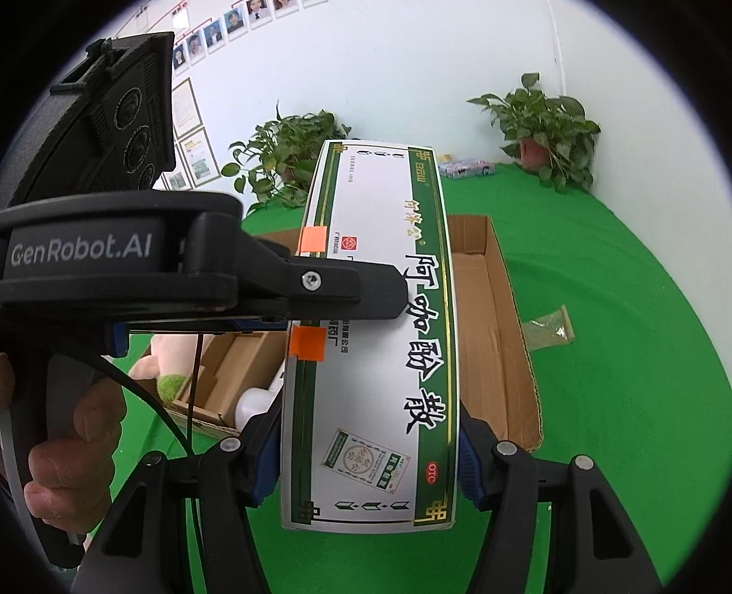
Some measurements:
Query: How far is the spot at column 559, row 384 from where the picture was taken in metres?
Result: about 0.236 m
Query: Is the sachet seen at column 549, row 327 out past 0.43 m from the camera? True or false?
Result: false
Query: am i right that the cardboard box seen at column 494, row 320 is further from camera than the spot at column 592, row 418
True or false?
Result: true
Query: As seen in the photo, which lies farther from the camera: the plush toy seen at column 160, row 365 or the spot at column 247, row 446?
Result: the plush toy seen at column 160, row 365
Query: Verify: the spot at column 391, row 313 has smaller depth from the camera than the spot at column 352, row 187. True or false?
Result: true
